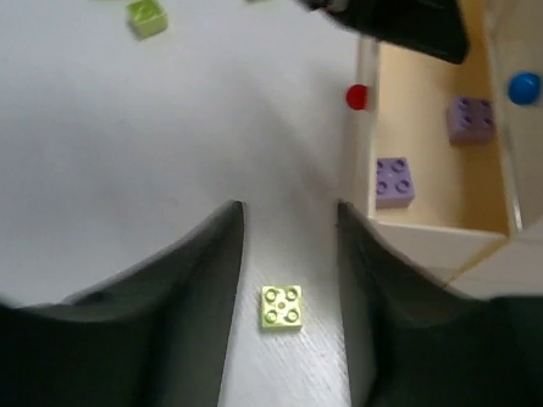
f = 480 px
camera range to the lego @ (281, 301)	373 millimeters.
breadth of the lego @ (281, 301)	30 millimeters.
distance from camera to the red knob @ (356, 92)	343 millimeters.
